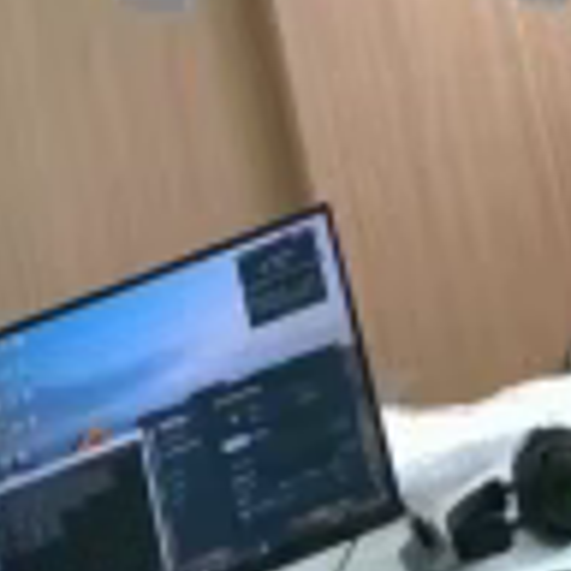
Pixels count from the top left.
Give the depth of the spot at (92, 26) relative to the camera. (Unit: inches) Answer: Looks like 109.1 inches.
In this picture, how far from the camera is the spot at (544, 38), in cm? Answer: The spot at (544, 38) sits about 293.3 centimeters away.
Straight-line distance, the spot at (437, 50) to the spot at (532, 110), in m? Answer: I get 0.375 meters.
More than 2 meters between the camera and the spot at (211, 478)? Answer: Nope.
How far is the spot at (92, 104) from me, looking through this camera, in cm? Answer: Looks like 276.8 centimeters.
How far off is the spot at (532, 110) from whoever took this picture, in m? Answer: The spot at (532, 110) sits about 2.842 meters away.
